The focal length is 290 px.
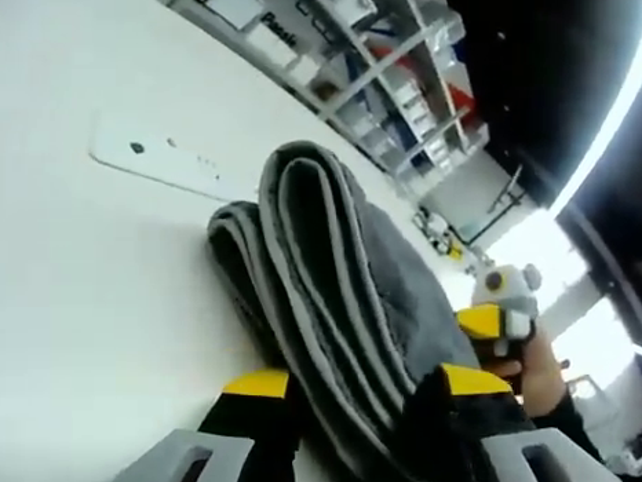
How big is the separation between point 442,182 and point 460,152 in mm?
1190

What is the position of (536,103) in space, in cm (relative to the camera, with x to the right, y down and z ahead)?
(262.9, -175.9, 262.3)

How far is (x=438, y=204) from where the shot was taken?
18.087ft

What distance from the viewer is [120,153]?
13.7 cm

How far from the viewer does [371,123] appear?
287.2 cm

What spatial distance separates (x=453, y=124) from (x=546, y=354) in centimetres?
391.8

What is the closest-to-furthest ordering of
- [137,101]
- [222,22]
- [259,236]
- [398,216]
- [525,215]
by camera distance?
[259,236]
[137,101]
[398,216]
[222,22]
[525,215]

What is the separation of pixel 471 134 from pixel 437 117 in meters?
1.322

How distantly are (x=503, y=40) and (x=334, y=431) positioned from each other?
11.881 ft

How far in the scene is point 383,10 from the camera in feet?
6.891

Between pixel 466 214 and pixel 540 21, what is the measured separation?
13.801 ft

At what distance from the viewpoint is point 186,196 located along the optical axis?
167 mm

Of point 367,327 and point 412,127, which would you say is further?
point 412,127

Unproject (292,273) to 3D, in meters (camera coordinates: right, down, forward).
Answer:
(-0.010, 0.012, 0.106)

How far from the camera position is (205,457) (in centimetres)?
6.4

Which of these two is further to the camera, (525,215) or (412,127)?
(525,215)

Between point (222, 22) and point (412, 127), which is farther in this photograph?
point (412, 127)

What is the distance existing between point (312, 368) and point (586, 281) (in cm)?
650.6

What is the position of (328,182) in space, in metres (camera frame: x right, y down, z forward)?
(0.003, -0.023, 0.112)

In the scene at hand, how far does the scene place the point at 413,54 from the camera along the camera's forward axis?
2504 millimetres

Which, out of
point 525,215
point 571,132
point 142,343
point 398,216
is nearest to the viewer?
point 142,343

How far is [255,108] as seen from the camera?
1.387 ft

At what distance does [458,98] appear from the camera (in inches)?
155.70
